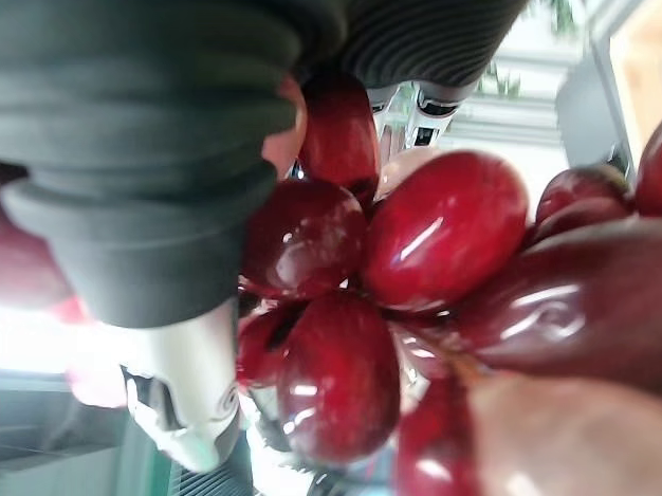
what depth is point x=455, y=286 at
[millimetres] Just the number.
=> 78
What distance is point x=325, y=316 from the camera at? [millimetres] Just the number.
=> 82
Which lies at a shorter distance from the camera: point x=441, y=338 or point x=163, y=295?
=> point x=163, y=295
In this picture, how far from the camera is point x=472, y=228? [millimetres] Just the number.
=> 74
